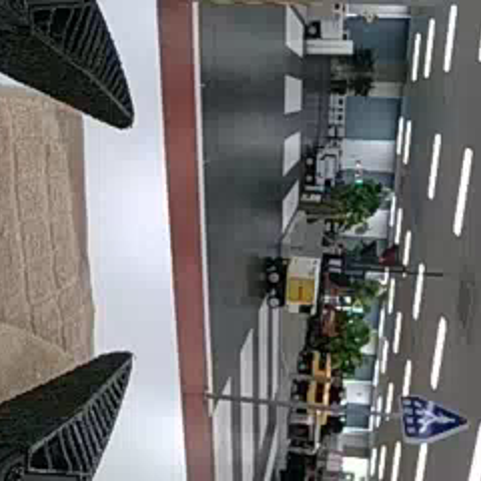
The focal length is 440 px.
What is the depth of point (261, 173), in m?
5.160
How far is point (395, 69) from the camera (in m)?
13.972
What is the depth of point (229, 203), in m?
3.895
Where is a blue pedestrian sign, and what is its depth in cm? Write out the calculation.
Location: (431, 423)
Edge pixels: (401, 419), (465, 419)
Span in the image = 465 - 401 = 64 px
True span ~ 48.7 cm
Depth = focal length * true span / span in the image = 440 * 48.7 / 64 = 334.8 cm
